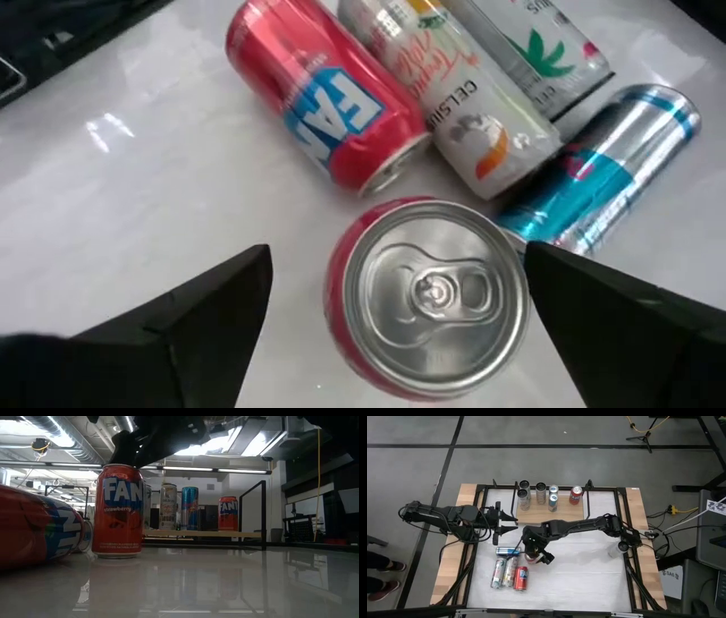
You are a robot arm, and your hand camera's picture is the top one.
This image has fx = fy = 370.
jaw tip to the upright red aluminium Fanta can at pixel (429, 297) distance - 1.3 centimetres
